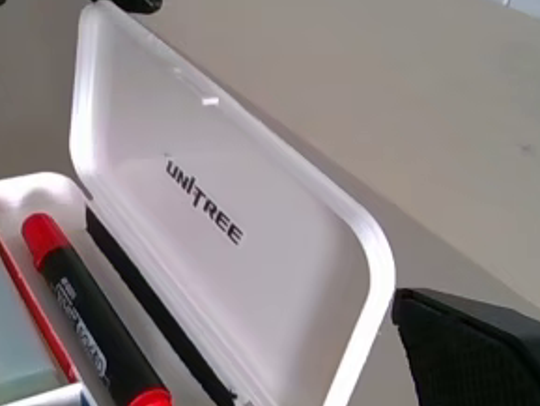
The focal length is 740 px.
- How far does the surface at (475, 10) sit from the surface at (217, 388) (centimeters)? Answer in a sentence.
- Measured point to point, the surface at (217, 388) and the surface at (475, 10) are 59.5 cm apart.
- What depth would a depth sensor at the camera report for the surface at (197, 382) (centimeters)? Answer in a sentence.
- From the viewpoint of this photo, the surface at (197, 382) is 28.2 cm away.
- What's the z-distance of the surface at (326, 324) from the camera (centimeters)? Answer in a sentence.
- From the lens, the surface at (326, 324) is about 22.7 cm away.
- What distance is the surface at (85, 358) from the camera at (centimeters)? Answer in a sentence.
- Judging by eye, the surface at (85, 358) is 28.4 cm from the camera.
